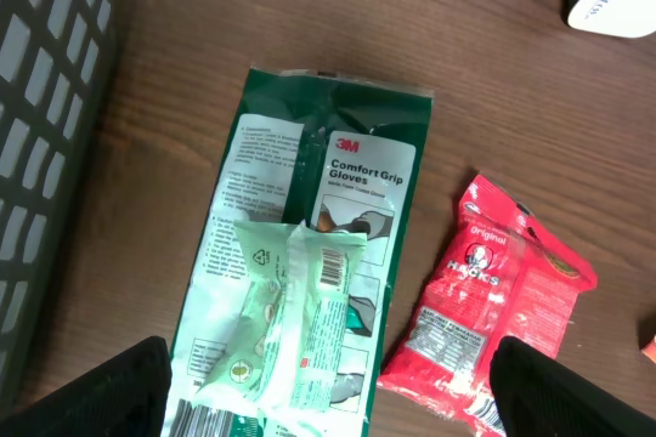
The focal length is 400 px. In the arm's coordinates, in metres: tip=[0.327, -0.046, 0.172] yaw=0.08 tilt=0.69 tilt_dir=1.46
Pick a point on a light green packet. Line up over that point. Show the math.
Light green packet: at (271, 376)
Going straight down, the gripper lands at: (288, 329)
Offset right in the image ≈ -0.009 m
Offset up in the image ≈ -0.025 m
Image right, in the arm's axes = (cos(yaw), sin(yaw)) = (cos(0.08), sin(0.08)) = (0.997, 0.080)
Image up, in the arm's axes = (-sin(yaw), cos(yaw)) = (-0.080, 0.997)
Move = offset right * image right + offset up * image up = -0.009 * (0.997, 0.080) + (-0.025) * (-0.080, 0.997) = (-0.007, -0.026) m
New position = tip + move = (0.327, -0.046) + (-0.007, -0.026) = (0.320, -0.072) m
Distance to move = sqrt((-0.007)^2 + (-0.026)^2) = 0.027 m
Already lined up (within 0.02 m)? 0.027 >= 0.02, so no
